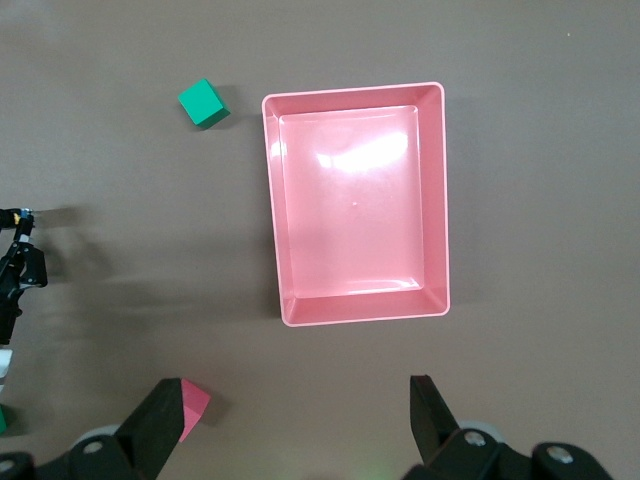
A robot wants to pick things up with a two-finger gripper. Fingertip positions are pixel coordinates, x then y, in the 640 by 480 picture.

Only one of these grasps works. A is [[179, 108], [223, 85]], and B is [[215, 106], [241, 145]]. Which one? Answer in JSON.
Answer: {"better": "A", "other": "finger_hits_object"}

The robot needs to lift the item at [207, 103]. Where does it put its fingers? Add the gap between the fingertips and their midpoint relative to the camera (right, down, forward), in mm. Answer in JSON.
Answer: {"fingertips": [[187, 118], [226, 92]], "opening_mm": 72, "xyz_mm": [-176, -206, 585]}

